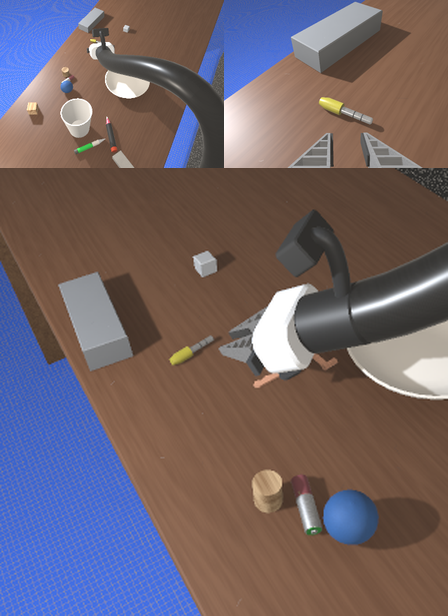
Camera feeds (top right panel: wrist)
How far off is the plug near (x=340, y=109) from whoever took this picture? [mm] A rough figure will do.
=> ~187 mm
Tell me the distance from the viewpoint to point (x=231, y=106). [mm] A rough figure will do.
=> ~203 mm
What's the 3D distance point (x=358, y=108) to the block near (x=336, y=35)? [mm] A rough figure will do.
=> ~91 mm
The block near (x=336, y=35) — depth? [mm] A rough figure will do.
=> ~233 mm
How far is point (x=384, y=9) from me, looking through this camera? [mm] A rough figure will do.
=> ~341 mm
